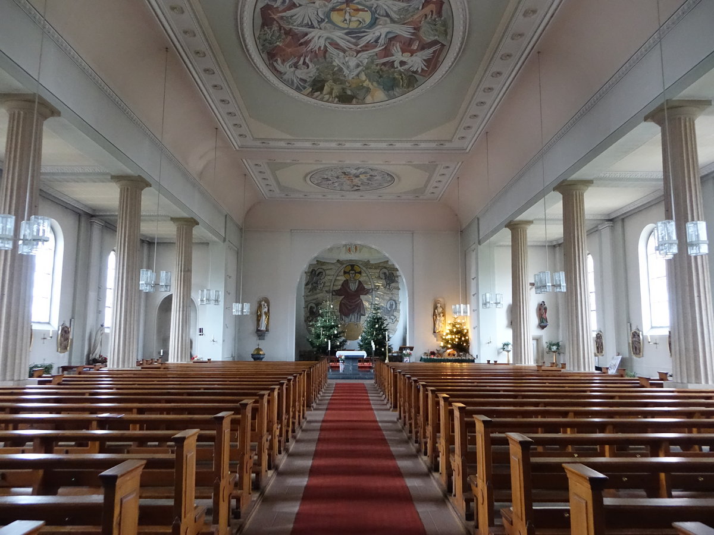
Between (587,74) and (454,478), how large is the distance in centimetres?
790

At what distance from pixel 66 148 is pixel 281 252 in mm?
10319

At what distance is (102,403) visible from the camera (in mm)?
4555

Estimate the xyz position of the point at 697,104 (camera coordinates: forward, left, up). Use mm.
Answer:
(7488, -4805, 2308)

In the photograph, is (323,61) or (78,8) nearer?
(78,8)

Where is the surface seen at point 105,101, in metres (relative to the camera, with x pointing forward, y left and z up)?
(9.28, 4.41, 2.91)

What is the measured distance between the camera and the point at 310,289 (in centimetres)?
2631

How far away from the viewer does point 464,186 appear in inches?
711

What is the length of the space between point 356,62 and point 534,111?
4018 mm

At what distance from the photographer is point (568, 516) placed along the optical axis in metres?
2.79

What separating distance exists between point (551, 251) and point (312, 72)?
14.6 meters

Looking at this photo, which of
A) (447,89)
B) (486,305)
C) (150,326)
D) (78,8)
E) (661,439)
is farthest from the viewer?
(150,326)

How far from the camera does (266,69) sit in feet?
35.4

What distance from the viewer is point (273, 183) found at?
1866cm

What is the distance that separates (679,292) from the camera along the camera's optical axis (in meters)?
7.27

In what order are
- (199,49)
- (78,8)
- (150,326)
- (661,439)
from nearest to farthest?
(661,439), (78,8), (199,49), (150,326)

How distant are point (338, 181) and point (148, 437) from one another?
15.8 meters

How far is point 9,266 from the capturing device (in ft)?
23.0

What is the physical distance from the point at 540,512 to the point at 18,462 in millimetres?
2564

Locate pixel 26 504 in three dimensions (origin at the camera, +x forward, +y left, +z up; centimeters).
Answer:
(197, 123, -88)

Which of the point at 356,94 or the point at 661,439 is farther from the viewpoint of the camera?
the point at 356,94

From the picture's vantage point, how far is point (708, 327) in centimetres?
714

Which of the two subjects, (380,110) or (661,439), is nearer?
(661,439)
